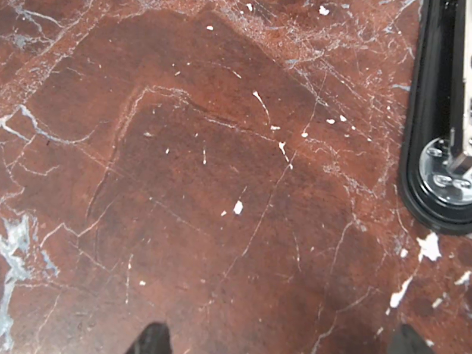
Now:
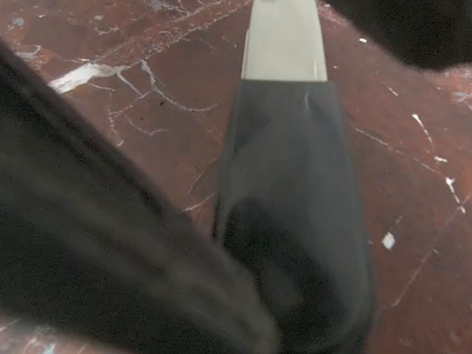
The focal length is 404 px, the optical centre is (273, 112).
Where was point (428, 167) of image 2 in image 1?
[266, 138]
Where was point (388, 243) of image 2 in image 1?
[238, 209]
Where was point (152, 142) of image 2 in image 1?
[47, 182]
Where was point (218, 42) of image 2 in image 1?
[84, 67]
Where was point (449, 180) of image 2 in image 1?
[281, 144]
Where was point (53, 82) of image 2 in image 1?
out of view
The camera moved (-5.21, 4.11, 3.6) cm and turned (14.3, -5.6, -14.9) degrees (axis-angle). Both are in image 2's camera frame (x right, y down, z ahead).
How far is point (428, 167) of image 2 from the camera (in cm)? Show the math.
In image 1: (266, 138)
Lens distortion: small
Without the rotation = (266, 138) rotated by (-14.3, 5.6, 14.9) degrees = (286, 245)
Disparity in x = 286 - 428 = -142 px
Pixels from centre = 286 - 273 = 13 px
Depth = (focal length × move right - pixels from centre × move ahead) / disparity = (404 × (-5.21) - 13 × 3.6) / (-142) = (-2104.84 - 46.8) / (-142) = -2151.64 / (-142) = 15.2 cm
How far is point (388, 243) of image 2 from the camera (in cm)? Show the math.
In image 1: (238, 209)
Lens distortion: small, but non-square pixels can throw off triangulation
Depth by eye ≈ 13.1 cm
